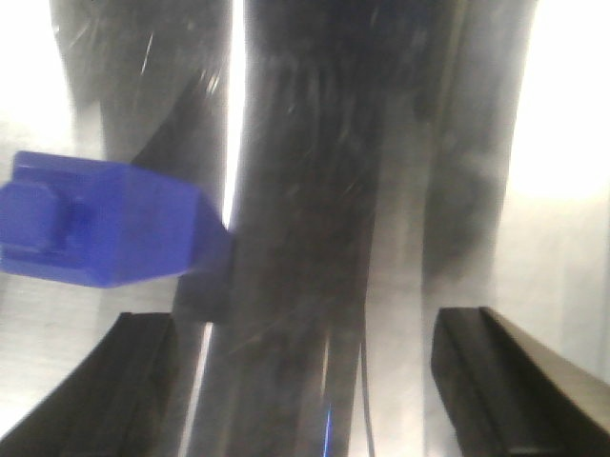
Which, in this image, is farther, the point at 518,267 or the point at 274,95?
the point at 274,95

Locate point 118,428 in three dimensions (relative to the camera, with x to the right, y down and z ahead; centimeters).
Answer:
(-3.0, 3.5, 7.6)

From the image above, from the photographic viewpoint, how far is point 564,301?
19.9 centimetres

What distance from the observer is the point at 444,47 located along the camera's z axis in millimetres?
217

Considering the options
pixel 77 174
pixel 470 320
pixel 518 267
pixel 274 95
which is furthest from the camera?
pixel 274 95

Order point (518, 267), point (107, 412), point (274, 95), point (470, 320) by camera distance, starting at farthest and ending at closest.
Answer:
1. point (274, 95)
2. point (518, 267)
3. point (470, 320)
4. point (107, 412)

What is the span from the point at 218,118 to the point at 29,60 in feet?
0.353

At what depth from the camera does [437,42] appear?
21.8 cm

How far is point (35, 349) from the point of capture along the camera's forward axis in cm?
22.9

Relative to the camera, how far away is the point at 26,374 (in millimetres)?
229

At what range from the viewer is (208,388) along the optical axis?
216mm

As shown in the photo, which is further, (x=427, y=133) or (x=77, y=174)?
(x=427, y=133)

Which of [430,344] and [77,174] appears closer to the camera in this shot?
[77,174]

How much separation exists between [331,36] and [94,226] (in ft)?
0.451

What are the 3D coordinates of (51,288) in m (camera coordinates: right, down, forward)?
(-0.123, 0.036, 0.231)

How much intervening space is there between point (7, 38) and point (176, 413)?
21.0 cm

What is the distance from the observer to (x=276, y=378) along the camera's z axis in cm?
21.3

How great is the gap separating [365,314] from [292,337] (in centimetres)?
3.5

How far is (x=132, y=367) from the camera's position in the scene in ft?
0.298

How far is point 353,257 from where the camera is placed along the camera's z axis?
0.213 metres

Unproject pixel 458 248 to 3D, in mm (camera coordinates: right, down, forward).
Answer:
(67, 15, 207)

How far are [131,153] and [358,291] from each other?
5.06 inches

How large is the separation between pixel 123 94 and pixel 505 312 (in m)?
0.205
